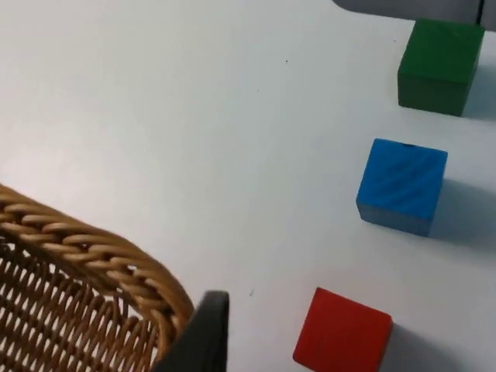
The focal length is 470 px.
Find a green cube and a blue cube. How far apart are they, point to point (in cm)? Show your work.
Green cube: pixel (441, 65), depth ≈ 33.9 cm
Blue cube: pixel (403, 187), depth ≈ 31.2 cm
Offset in the image plane ≈ 9.4 cm
Depth offset = 33.9 − 31.2 = 2.7 cm
Total distance = √(offset in the image plane² + depth offset²) = √(9.4² + 2.7²) = 9.8 cm
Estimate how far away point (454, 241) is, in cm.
34.2
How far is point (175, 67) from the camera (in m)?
0.480
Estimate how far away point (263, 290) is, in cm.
37.2
